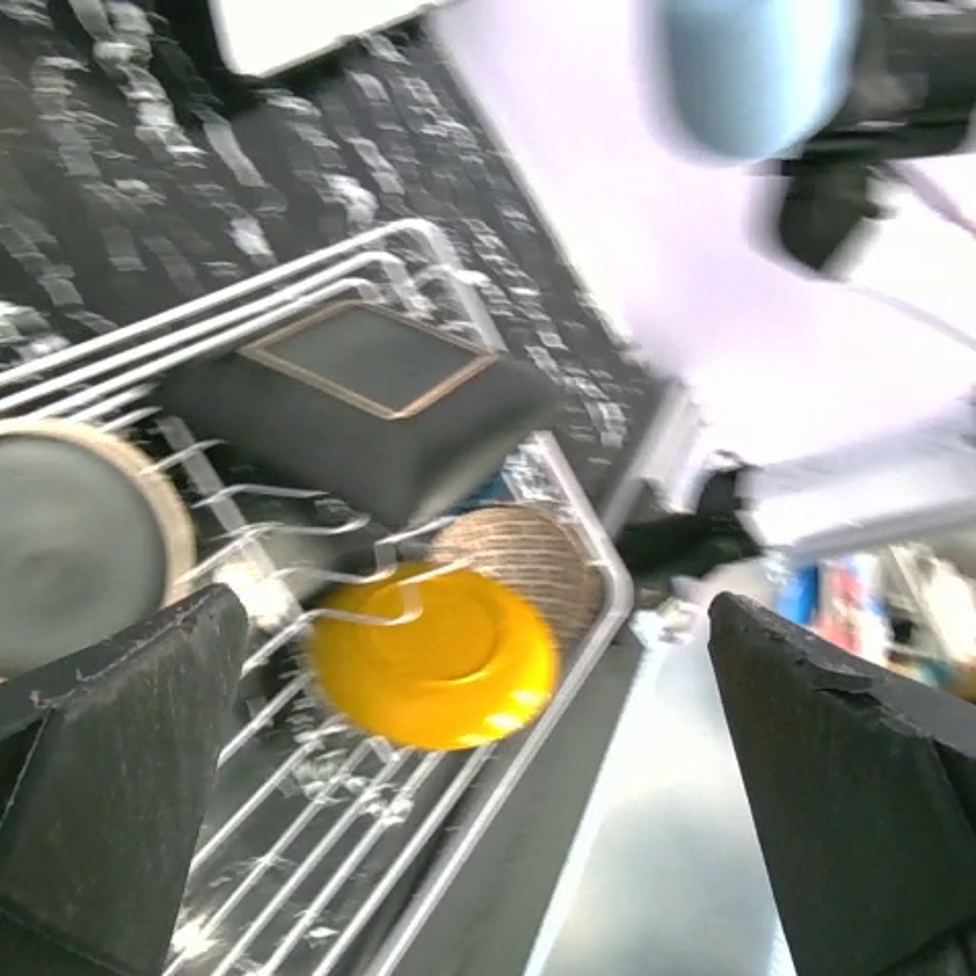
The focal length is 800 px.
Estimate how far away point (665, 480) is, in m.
0.92
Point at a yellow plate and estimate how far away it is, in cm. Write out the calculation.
Pixel: (456, 677)
Edge pixels: (312, 635), (556, 678)
Size in pixels = √((556 - 312)² + (678 - 635)²) = 248 px
Real size ≈ 14.9 cm
Depth = focal length × real size / size in pixels = 800 × 14.9 / 248 = 48.1 cm
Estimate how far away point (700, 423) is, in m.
1.03
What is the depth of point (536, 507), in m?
0.56
